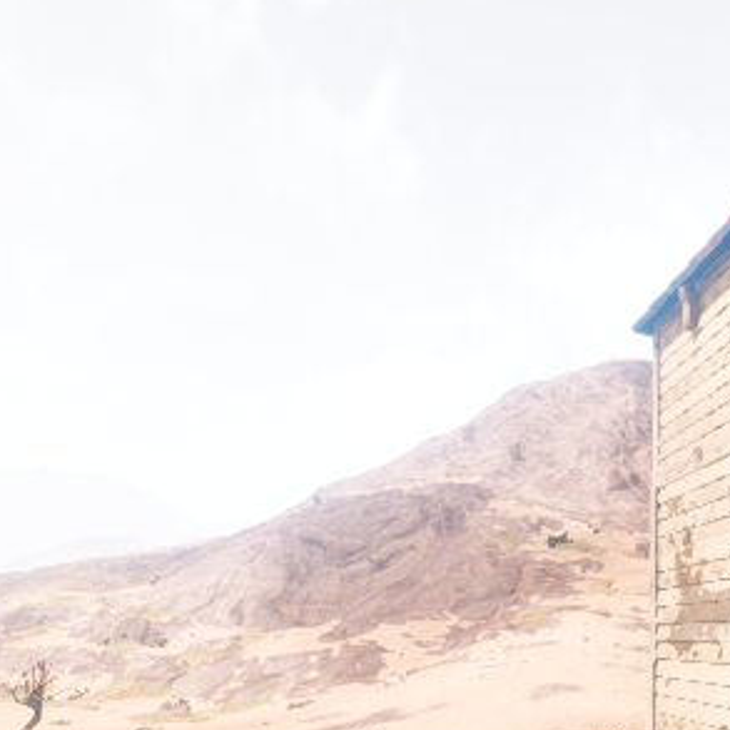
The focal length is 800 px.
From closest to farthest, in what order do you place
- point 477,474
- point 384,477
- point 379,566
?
point 379,566 → point 477,474 → point 384,477

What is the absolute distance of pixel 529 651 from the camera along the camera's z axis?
2065 centimetres

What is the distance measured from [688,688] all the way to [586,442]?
40264mm

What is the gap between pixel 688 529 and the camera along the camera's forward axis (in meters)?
8.57

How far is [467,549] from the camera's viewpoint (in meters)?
32.3

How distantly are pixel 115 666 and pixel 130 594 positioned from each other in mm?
15687

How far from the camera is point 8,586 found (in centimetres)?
5536

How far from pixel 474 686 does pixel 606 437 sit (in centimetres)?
3195

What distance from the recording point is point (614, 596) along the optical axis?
79.5ft

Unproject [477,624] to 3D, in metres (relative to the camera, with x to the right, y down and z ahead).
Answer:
(3.83, 8.86, 25.79)

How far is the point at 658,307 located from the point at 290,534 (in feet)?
107

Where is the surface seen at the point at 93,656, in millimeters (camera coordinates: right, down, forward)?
(-10769, 11816, 31829)

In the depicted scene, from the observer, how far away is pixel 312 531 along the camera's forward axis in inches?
1559

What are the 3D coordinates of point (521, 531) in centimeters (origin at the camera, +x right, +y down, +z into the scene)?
(706, 752, 3432)

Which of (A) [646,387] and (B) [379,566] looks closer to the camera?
(B) [379,566]

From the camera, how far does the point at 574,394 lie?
53.5 meters

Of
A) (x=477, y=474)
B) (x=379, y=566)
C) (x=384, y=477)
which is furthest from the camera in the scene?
(x=384, y=477)

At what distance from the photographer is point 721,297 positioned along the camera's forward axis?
339 inches

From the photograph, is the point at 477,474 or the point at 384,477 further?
the point at 384,477

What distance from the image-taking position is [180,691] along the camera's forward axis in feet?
88.5

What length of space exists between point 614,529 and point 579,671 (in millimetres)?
19787

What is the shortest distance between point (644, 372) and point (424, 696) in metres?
43.0

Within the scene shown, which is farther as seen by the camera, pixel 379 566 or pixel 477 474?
pixel 477 474
